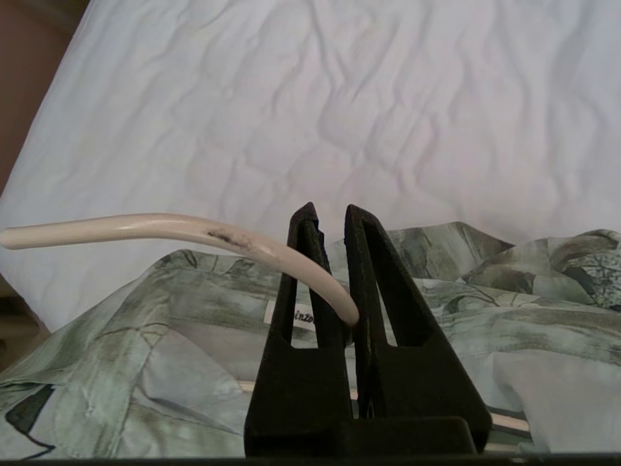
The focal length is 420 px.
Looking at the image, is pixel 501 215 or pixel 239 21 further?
pixel 239 21

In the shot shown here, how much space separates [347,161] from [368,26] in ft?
0.504

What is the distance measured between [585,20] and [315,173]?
0.936 feet

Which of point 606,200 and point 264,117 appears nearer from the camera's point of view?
point 606,200

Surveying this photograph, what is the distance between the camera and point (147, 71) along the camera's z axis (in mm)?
580

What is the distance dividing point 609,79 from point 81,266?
638 mm

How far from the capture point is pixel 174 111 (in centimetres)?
55.1

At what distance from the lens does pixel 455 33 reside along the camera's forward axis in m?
0.422

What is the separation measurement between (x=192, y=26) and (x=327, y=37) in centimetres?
20.4

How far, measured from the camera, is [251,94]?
20.02 inches

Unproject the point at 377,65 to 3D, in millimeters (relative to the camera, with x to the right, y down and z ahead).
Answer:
(72, -181, 452)

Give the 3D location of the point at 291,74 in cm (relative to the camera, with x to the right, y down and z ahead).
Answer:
(-2.3, -18.7, 49.2)

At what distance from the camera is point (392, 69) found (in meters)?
0.445

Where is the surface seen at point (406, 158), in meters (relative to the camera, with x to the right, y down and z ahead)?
(0.097, -0.075, 0.426)

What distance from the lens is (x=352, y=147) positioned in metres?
0.452

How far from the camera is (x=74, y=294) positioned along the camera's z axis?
56.4cm

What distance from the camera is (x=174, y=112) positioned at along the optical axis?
1.807 feet

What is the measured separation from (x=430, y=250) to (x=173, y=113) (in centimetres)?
38.0

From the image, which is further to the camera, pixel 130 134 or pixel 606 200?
pixel 130 134

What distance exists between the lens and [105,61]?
2.018 feet

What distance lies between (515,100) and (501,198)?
9.3 centimetres
